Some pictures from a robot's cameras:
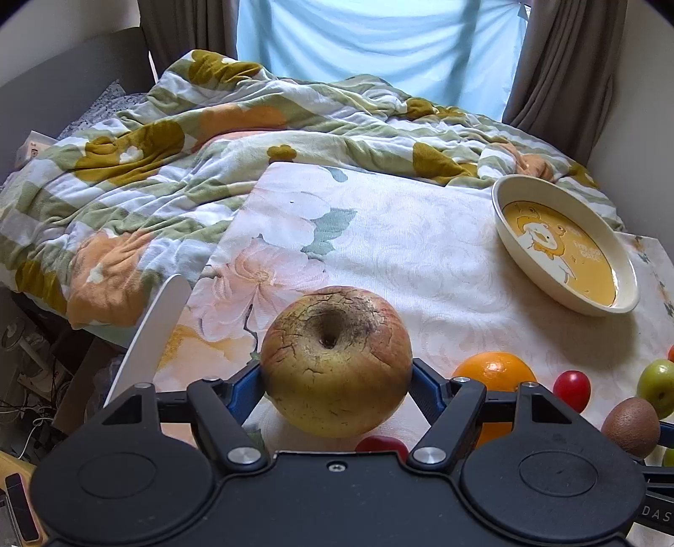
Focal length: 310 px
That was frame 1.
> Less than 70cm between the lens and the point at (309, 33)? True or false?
False.
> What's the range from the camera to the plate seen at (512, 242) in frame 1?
Roughly 23.4cm.
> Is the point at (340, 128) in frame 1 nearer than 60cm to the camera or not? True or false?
False.
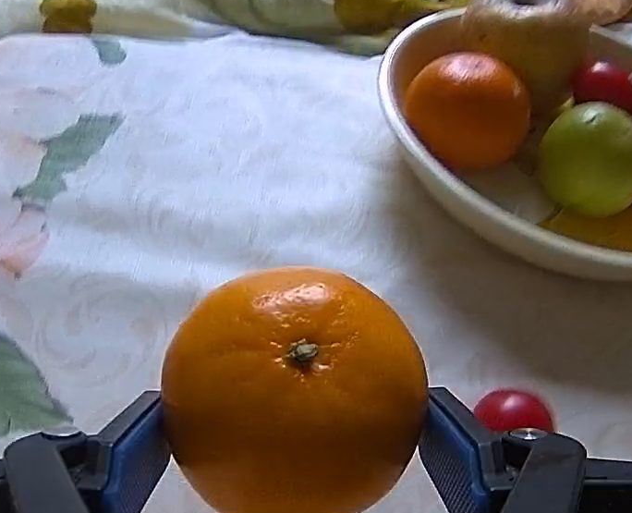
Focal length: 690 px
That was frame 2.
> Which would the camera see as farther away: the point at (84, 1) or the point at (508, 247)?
The point at (84, 1).
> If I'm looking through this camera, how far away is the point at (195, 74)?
Roughly 36.4cm.
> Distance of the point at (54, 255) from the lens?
Roughly 27.2cm.
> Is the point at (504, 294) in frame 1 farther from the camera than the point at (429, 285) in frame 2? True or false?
False.
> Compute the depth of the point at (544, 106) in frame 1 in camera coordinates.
Roughly 97.4cm.
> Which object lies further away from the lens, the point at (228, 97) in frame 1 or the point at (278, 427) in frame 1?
The point at (228, 97) in frame 1.
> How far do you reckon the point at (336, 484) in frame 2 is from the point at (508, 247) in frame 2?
Roughly 17.6cm.
